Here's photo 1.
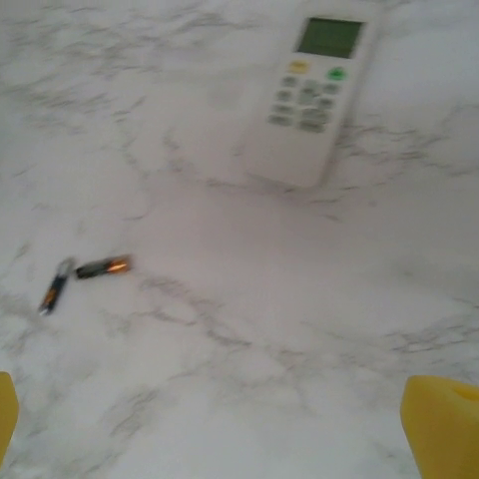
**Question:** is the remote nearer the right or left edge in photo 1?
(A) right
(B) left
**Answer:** A

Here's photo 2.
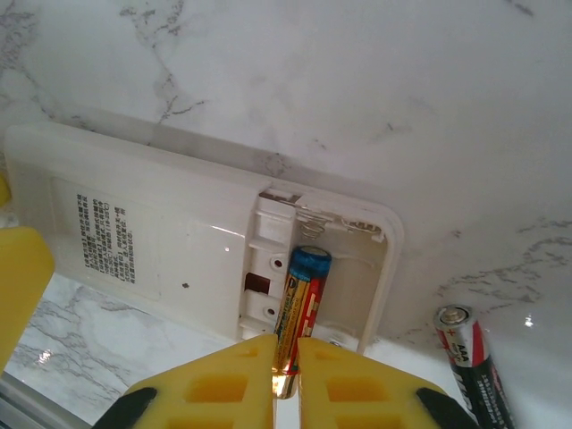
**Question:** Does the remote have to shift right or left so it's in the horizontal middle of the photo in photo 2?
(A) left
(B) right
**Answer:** B

